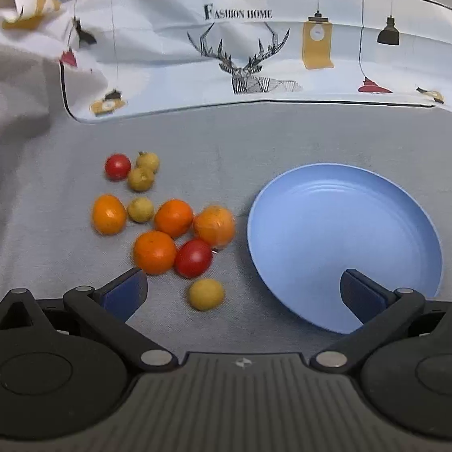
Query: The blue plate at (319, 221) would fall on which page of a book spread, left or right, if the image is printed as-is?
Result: Right.
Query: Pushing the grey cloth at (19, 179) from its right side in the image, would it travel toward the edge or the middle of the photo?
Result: The edge.
